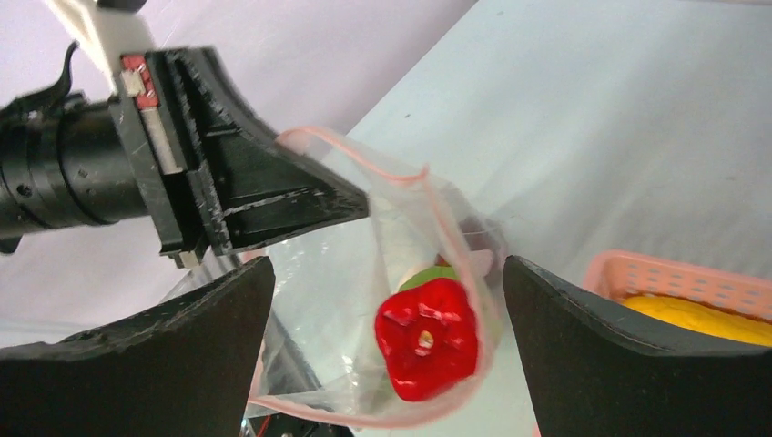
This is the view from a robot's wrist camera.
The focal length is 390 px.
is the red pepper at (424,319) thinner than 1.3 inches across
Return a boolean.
false
